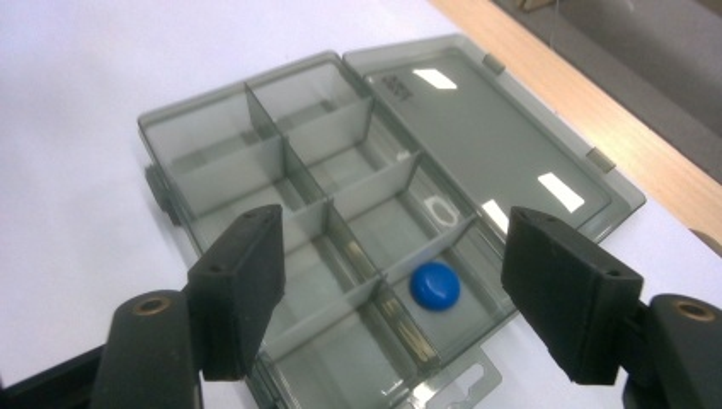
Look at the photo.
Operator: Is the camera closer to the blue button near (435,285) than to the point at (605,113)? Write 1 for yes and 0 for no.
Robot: 1
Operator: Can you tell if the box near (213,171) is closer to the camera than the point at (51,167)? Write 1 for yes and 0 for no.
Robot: 1
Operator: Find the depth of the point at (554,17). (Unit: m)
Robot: 1.666
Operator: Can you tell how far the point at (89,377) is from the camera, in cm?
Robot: 5.8
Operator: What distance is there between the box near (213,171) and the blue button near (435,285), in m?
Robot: 0.136
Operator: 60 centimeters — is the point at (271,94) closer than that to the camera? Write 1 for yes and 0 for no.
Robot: 1
